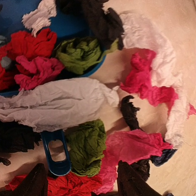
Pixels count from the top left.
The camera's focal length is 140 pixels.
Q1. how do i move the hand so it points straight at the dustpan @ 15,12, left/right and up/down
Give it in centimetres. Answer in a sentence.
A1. Pointing the fingers straight at the dustpan @ 15,12 calls for a shift of 6.3 centimeters left and 11.1 centimeters up.

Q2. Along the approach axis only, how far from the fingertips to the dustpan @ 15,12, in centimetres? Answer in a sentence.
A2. For the fingertips to be even with the dustpan @ 15,12, the arm must advance 7.4 centimeters.

